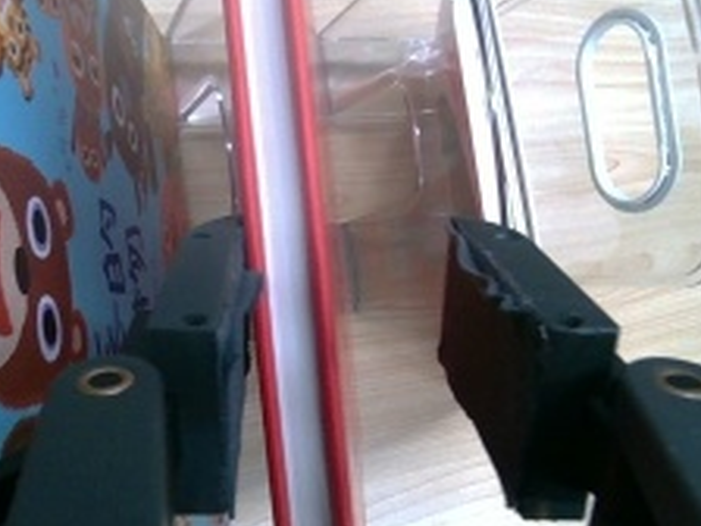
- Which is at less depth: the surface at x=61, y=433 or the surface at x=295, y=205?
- the surface at x=61, y=433
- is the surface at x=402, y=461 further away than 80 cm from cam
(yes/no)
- no
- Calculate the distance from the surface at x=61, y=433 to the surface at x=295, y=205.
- 5.7 cm
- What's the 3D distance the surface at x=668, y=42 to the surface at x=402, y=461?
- 23.0 cm
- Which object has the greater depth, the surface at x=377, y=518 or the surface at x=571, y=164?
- the surface at x=571, y=164
